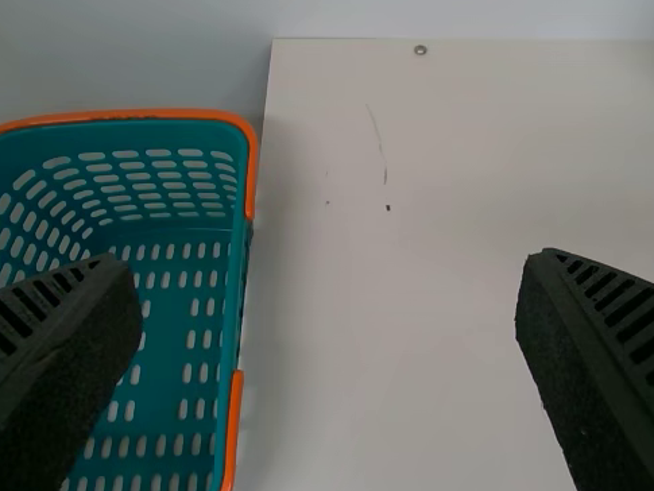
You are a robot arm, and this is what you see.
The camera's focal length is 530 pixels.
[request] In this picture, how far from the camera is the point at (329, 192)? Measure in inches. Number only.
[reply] 20.9
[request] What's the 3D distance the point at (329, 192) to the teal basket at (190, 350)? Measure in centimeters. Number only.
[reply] 25.4
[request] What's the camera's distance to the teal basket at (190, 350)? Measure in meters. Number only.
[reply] 0.626
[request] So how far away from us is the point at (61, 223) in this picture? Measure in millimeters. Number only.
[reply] 629
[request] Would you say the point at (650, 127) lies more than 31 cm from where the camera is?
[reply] yes
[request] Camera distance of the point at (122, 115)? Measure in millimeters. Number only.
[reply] 547
